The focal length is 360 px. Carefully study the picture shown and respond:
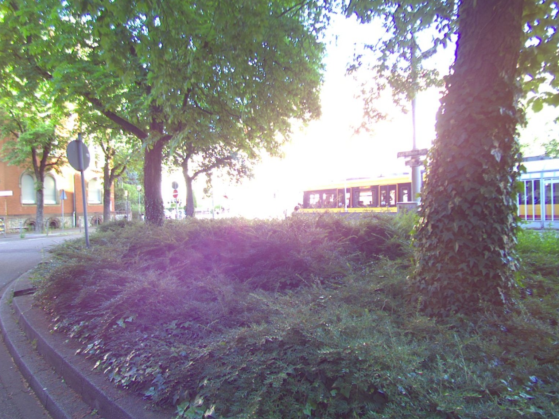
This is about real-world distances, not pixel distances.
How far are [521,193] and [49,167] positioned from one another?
28974 millimetres

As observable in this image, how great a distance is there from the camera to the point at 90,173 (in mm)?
32559

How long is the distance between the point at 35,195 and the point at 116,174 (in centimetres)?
709

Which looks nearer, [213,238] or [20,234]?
[213,238]

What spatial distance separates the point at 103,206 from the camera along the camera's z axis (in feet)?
99.8

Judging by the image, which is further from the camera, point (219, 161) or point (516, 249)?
point (219, 161)

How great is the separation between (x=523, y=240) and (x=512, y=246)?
115mm

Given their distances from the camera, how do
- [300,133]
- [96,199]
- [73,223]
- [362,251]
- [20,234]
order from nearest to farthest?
[362,251], [300,133], [20,234], [73,223], [96,199]

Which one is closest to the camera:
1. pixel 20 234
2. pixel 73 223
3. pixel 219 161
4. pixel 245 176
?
pixel 219 161

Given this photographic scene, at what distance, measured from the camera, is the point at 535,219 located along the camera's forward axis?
11.3ft

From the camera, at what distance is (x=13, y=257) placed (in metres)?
12.2

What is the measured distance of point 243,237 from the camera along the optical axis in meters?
5.80

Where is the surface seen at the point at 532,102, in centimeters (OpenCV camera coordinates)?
(210, -87, 324)

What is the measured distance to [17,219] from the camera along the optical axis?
25.7 meters

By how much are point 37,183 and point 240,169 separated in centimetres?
1431

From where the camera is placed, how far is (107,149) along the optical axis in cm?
3014

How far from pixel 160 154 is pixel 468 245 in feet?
39.9

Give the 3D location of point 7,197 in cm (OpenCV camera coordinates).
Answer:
(-1986, -83, 2496)

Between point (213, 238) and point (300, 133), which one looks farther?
point (300, 133)

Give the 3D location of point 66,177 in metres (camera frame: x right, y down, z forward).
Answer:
(-18.71, -2.73, 30.43)

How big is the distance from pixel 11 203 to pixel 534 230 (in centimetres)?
3119

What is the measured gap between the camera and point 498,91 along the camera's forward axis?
10.5 ft

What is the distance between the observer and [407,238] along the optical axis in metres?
5.93
